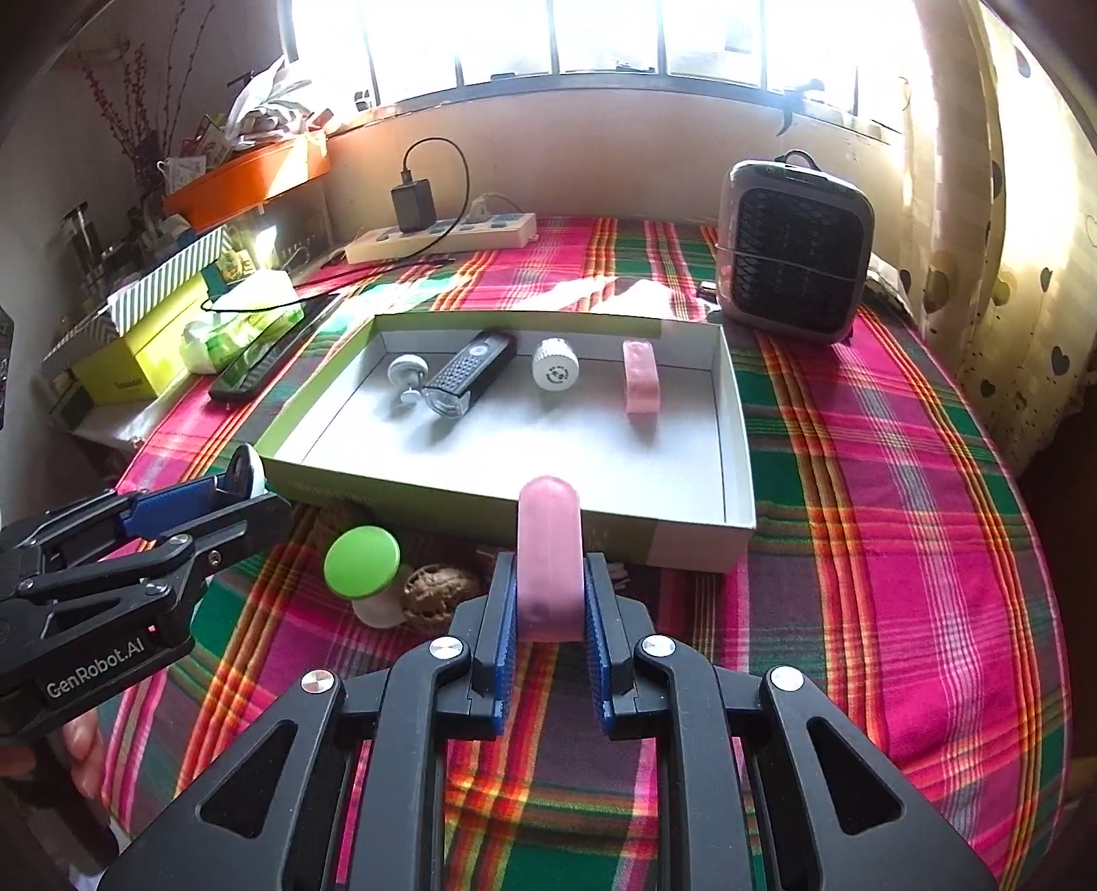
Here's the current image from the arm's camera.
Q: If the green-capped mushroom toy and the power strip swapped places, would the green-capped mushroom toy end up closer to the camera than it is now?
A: no
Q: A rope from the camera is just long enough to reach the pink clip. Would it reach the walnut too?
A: yes
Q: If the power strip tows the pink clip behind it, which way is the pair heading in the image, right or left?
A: left
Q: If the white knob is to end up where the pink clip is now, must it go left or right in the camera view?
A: right
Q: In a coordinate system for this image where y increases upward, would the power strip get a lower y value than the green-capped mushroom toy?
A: no
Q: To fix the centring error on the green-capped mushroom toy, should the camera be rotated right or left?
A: left
